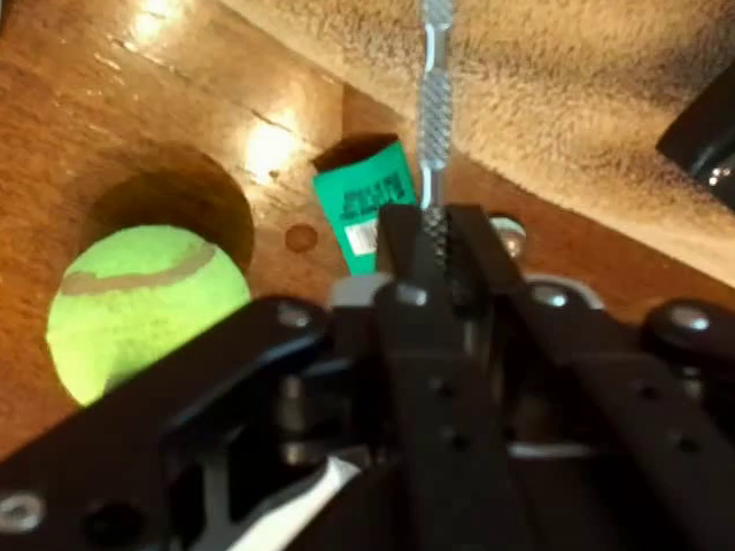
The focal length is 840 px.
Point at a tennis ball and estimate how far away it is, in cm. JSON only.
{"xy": [154, 284], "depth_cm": 24.3}
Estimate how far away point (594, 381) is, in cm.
9.9
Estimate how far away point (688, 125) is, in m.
0.237
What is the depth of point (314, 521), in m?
0.087
